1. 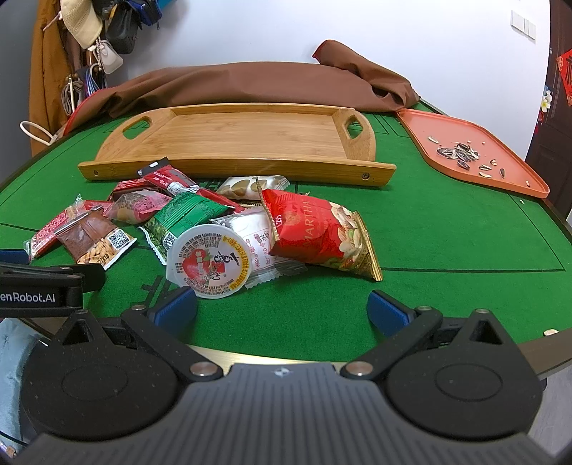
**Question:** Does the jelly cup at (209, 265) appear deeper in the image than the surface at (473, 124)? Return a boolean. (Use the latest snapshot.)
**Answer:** False

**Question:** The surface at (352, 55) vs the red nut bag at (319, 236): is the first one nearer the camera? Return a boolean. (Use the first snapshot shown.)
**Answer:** False

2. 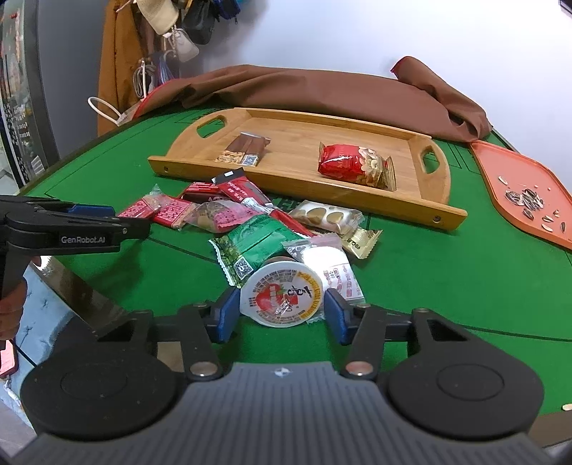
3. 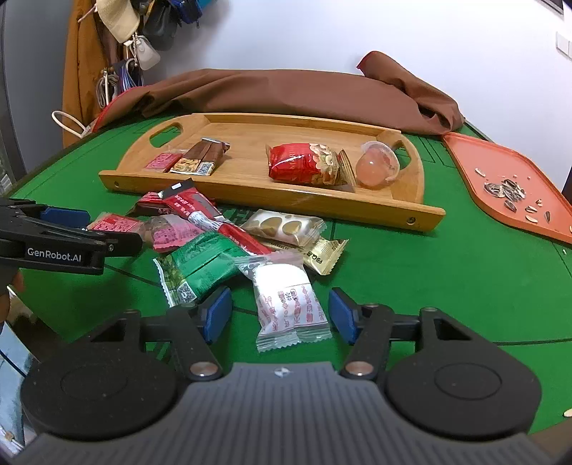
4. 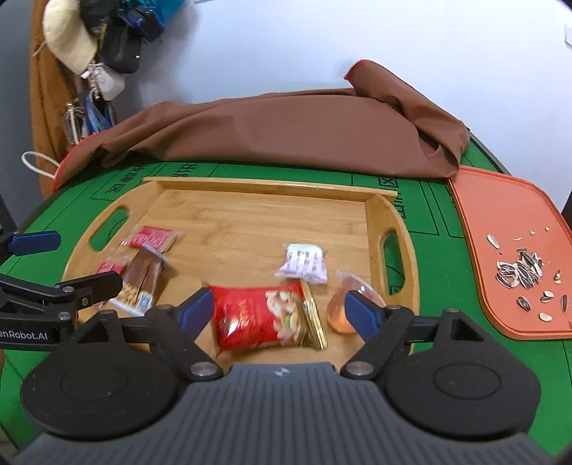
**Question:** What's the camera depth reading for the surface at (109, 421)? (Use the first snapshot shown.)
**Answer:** 3.3 cm, roughly.

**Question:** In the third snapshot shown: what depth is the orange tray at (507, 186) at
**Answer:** Estimated at 29.5 cm.

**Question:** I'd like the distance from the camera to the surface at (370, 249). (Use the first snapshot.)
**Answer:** Around 17.0 cm.

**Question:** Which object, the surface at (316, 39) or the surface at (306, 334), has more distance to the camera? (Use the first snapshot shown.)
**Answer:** The surface at (316, 39).

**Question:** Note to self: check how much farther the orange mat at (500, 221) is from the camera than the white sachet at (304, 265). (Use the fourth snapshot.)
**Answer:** 7.2 cm more distance.

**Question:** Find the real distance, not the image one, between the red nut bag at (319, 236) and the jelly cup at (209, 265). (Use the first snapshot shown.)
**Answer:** Approximately 6.4 cm.

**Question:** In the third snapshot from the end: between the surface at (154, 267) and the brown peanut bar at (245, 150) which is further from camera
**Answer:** The brown peanut bar at (245, 150) is farther.

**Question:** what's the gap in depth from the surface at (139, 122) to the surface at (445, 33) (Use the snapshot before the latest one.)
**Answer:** Roughly 11.7 cm farther from the camera.

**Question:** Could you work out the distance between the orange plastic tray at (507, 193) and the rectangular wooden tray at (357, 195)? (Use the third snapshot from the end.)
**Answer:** My estimate is 27.5 cm.

